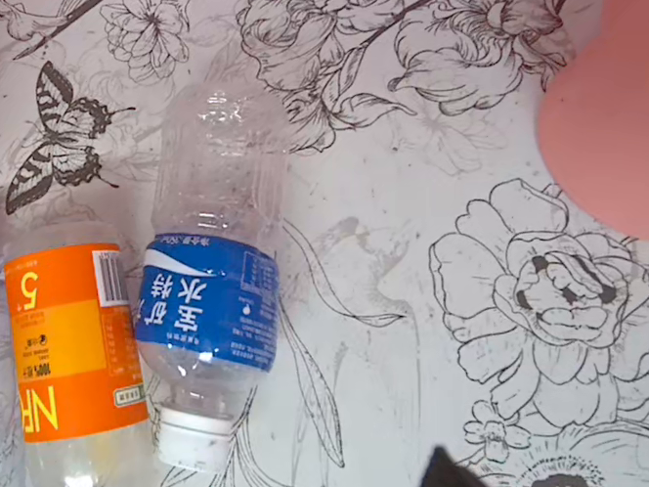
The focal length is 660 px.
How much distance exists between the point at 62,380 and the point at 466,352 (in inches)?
7.51

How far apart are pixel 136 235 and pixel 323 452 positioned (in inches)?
5.26

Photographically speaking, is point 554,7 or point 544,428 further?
point 554,7

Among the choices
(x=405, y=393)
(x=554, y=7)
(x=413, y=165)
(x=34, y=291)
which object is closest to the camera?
(x=34, y=291)

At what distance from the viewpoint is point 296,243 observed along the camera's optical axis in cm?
36.3

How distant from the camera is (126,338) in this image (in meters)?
0.299

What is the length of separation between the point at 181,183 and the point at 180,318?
0.098m

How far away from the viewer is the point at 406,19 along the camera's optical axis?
1.300 ft

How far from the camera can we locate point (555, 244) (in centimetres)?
37.6

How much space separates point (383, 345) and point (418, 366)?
0.017 m

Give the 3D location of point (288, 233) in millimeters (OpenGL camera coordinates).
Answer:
(-21, 5, -364)

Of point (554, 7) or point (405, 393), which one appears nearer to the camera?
point (405, 393)

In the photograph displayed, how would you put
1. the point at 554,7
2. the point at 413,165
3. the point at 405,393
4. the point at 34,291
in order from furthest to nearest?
the point at 554,7
the point at 413,165
the point at 405,393
the point at 34,291

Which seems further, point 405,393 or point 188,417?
point 405,393

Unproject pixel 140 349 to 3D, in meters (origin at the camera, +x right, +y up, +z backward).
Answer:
(-0.084, -0.046, -0.304)

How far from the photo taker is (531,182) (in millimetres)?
382

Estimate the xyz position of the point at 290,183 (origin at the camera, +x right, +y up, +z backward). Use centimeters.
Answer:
(-2.0, 3.0, -37.0)

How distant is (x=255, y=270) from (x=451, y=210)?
11.9 cm

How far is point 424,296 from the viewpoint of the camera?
1.196 feet

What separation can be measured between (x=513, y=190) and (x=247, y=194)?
0.130 m

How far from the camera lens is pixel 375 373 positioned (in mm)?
354

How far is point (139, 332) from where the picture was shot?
0.299m

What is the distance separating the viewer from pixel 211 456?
29.6 centimetres
